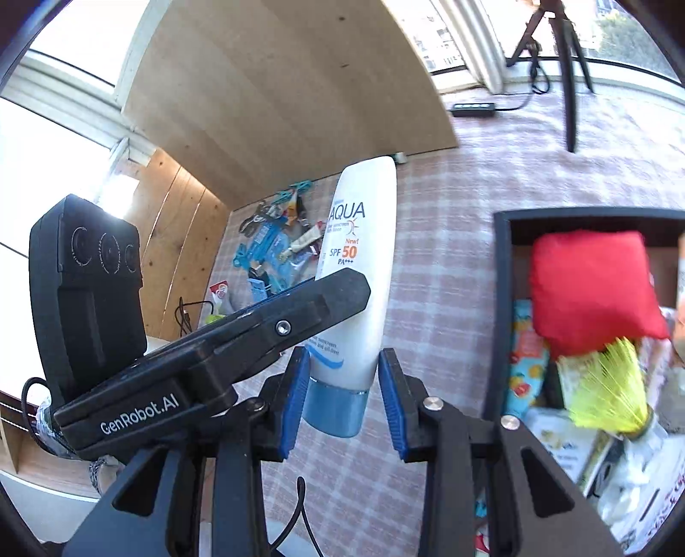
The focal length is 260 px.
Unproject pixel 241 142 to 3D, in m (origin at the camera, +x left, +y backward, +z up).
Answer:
(0.173, -0.381, 0.243)

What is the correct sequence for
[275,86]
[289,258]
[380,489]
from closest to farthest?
[380,489] < [275,86] < [289,258]

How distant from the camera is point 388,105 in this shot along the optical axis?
25.1 centimetres

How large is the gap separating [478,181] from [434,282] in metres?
0.125

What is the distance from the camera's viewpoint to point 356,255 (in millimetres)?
114

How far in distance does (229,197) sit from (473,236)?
539 mm

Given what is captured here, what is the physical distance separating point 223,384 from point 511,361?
194 millimetres

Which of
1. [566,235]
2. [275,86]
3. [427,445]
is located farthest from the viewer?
[275,86]

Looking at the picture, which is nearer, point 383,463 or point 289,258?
point 383,463

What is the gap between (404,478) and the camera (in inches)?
7.88

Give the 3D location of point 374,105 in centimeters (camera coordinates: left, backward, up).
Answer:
(-3.8, -25.6, 21.1)

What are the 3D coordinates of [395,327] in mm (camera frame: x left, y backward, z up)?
(-53, -262, -42)

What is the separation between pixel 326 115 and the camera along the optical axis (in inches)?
11.46

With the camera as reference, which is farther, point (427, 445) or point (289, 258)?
point (289, 258)

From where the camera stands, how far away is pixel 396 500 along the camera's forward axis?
0.639 ft

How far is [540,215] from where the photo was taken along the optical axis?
15.7 centimetres

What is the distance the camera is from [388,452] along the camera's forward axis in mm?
221

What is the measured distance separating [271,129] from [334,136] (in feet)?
0.336

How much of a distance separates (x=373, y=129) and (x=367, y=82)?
69mm

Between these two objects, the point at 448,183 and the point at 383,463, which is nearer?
the point at 383,463

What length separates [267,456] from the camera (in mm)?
63

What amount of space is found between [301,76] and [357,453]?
0.433 metres

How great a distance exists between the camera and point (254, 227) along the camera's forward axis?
19.71 inches
